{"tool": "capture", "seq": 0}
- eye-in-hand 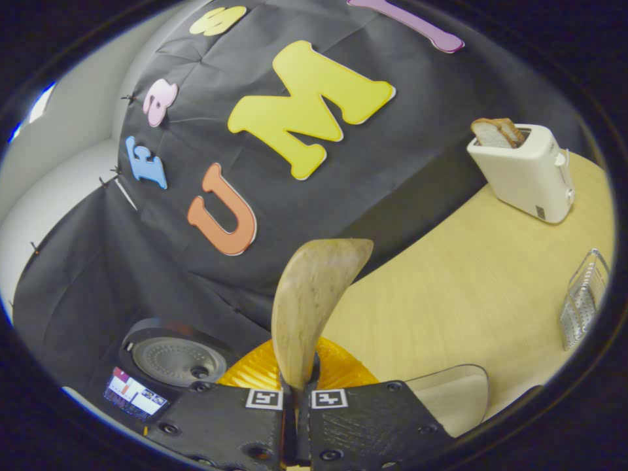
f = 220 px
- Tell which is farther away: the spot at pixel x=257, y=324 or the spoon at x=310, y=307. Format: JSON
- {"value": "spot at pixel x=257, y=324"}
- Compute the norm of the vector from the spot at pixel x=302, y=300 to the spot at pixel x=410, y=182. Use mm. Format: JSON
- {"value_mm": 508}
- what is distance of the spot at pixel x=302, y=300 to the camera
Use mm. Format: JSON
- {"value_mm": 84}
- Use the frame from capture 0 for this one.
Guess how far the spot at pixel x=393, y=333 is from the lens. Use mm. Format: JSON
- {"value_mm": 385}
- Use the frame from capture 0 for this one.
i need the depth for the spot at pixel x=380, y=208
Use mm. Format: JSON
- {"value_mm": 546}
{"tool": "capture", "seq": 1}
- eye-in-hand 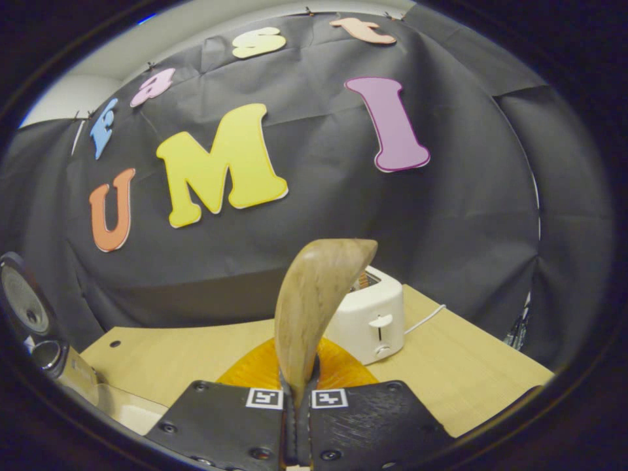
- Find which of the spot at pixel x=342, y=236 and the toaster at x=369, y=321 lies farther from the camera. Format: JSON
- {"value": "spot at pixel x=342, y=236"}
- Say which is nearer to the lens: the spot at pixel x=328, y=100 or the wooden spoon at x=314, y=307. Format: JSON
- {"value": "wooden spoon at x=314, y=307"}
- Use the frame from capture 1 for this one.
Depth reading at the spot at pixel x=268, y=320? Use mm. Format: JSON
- {"value_mm": 554}
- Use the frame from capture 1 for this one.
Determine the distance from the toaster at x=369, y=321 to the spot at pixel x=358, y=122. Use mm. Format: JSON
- {"value_mm": 511}
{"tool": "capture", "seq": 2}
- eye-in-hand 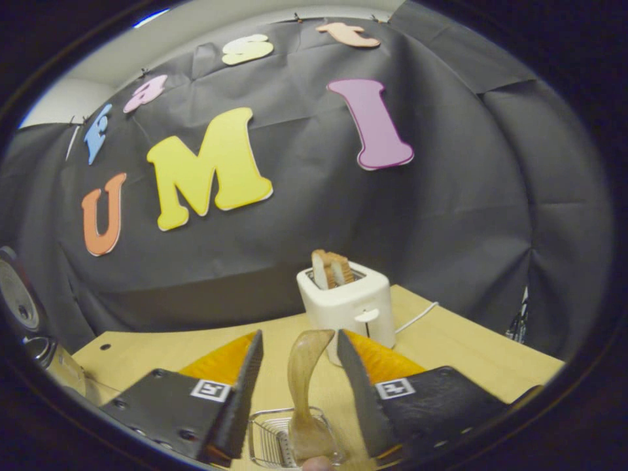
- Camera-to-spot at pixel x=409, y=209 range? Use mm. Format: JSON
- {"value_mm": 537}
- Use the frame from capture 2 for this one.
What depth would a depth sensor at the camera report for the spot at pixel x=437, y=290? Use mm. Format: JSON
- {"value_mm": 558}
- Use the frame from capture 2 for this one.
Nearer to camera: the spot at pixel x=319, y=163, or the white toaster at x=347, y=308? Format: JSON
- {"value": "white toaster at x=347, y=308"}
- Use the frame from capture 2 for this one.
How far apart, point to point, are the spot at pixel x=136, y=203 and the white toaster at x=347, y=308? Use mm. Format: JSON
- {"value_mm": 705}
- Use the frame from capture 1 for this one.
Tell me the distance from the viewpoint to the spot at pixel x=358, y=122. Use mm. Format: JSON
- {"value_mm": 479}
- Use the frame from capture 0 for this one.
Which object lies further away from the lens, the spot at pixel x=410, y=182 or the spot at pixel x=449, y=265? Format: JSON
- {"value": "spot at pixel x=410, y=182"}
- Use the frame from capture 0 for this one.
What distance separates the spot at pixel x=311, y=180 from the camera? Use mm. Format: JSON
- {"value_mm": 555}
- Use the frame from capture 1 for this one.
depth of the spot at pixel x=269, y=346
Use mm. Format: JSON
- {"value_mm": 108}
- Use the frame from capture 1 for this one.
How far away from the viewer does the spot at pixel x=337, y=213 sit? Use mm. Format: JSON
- {"value_mm": 515}
